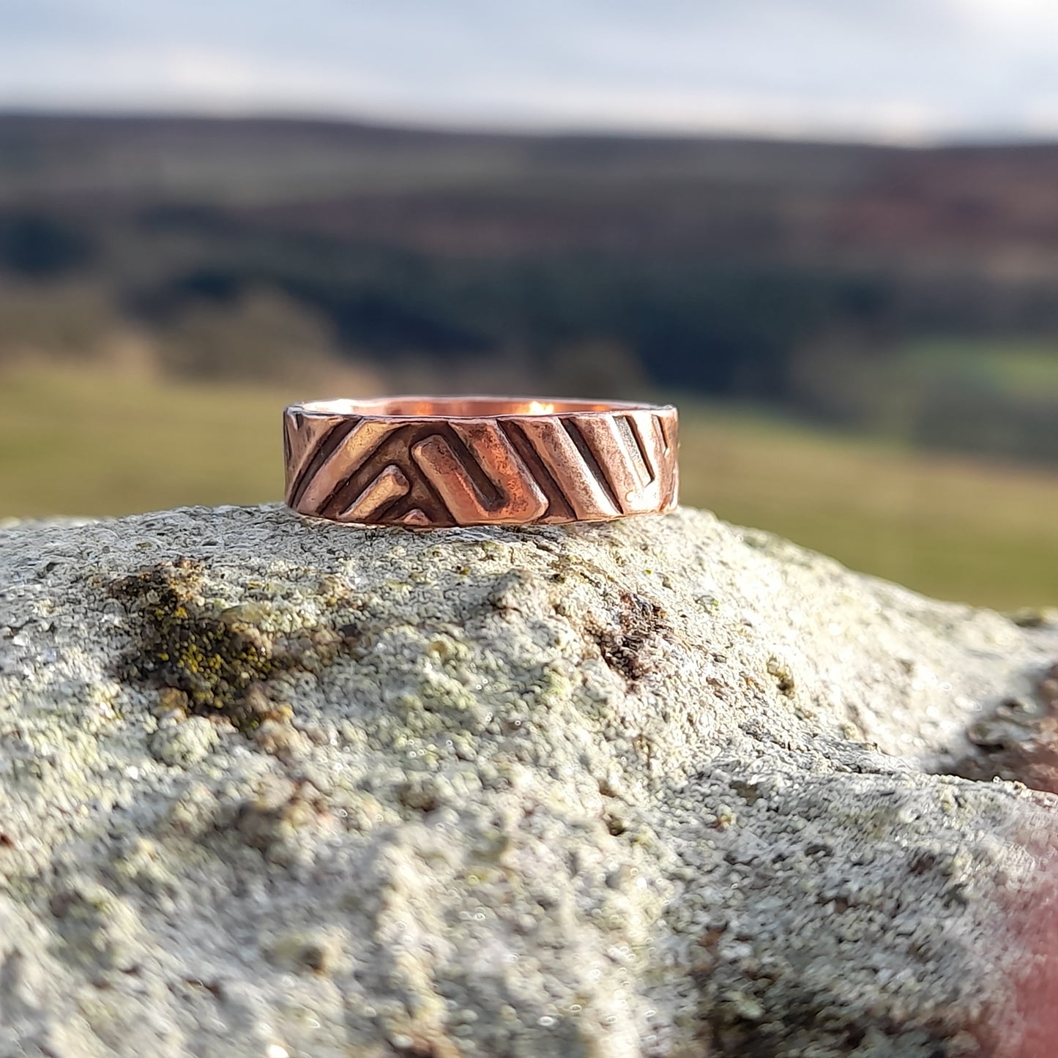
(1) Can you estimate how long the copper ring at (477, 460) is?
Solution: About 2.1 centimeters.
